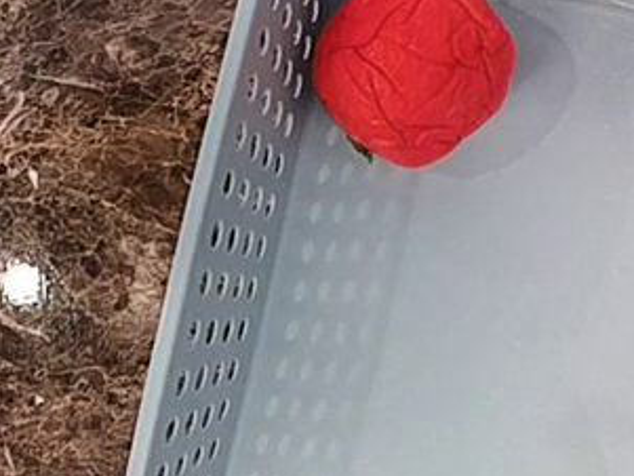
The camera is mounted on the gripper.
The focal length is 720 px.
Pixel (205, 119) has a depth from the camera of 28.4 cm.
Measured point to point, pixel (205, 119) and pixel (7, 95) are 9.6 cm apart.
Comparing pixel (411, 165) with pixel (7, 95), the nearer to the camera is pixel (411, 165).
The estimated depth of pixel (255, 384) from the camera is 26.9 cm.
